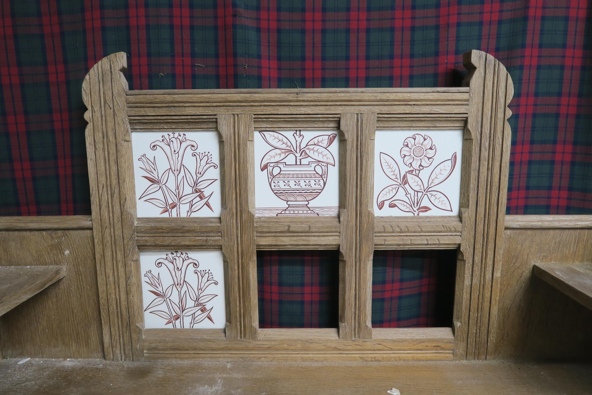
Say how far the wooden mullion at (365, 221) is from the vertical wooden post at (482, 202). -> Roughly 7.9 inches.
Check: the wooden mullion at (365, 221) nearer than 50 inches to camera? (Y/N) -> Y
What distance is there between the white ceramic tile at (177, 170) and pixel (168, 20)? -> My estimate is 10.2 inches.
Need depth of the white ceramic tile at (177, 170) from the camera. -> The depth is 28.5 inches.
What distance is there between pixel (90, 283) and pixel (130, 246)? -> Just about 4.3 inches.
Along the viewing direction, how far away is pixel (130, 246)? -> Its depth is about 28.6 inches.
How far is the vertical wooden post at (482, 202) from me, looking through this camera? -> I'd estimate 27.8 inches.
